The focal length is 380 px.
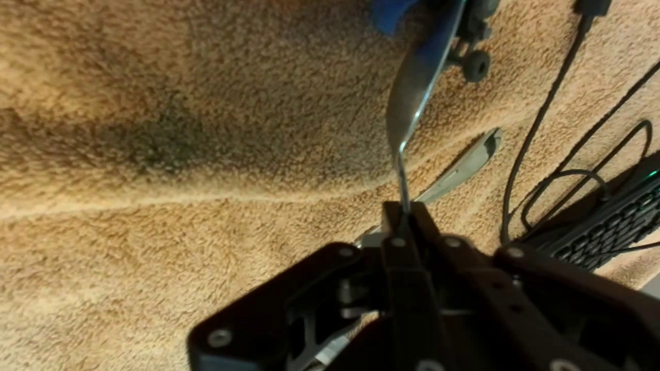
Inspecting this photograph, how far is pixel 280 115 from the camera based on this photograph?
15.5 cm

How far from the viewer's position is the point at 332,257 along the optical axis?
0.384 feet

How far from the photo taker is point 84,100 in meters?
0.120

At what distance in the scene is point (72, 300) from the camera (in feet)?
0.520

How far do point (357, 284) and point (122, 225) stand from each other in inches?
3.85

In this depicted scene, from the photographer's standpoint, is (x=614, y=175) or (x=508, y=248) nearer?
(x=508, y=248)

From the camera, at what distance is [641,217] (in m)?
0.360

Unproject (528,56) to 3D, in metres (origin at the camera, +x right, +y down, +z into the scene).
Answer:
(0.102, -0.068, 0.198)

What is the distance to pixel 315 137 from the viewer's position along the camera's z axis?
0.166 m

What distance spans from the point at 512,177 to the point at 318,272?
0.615ft

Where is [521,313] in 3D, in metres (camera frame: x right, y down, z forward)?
(0.043, 0.029, 0.087)

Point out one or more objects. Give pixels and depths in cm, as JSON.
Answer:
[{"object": "silver spoon", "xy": [412, 95], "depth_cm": 14.7}, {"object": "small dark toy car", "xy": [476, 65], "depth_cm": 15.7}]

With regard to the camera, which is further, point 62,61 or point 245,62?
point 245,62

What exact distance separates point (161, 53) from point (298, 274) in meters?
0.083

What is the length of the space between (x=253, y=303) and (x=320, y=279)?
0.020 m

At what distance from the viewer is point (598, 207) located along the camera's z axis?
319 millimetres

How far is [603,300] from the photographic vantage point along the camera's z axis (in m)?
0.099

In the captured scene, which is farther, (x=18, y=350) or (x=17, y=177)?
(x=18, y=350)
